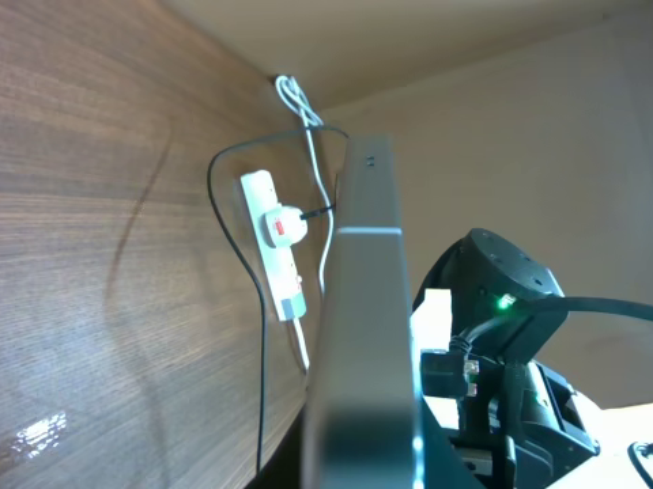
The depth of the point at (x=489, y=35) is 31.3in.
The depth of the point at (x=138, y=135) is 16.5in.
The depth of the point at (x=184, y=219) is 17.9in.
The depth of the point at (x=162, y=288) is 15.8in.
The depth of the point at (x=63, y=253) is 12.5in.
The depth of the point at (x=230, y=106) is 24.1in.
